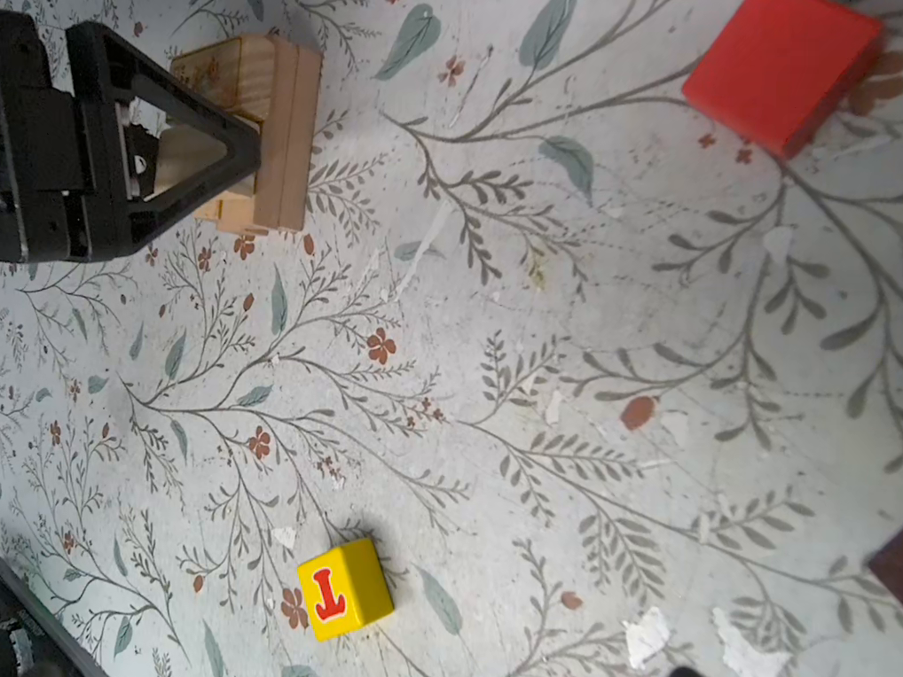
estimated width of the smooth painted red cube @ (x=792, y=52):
3.2 cm
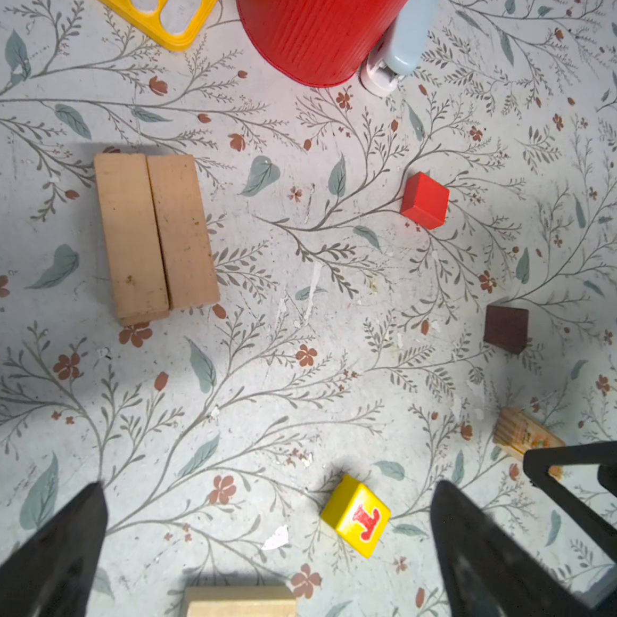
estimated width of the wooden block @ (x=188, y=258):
2.4 cm
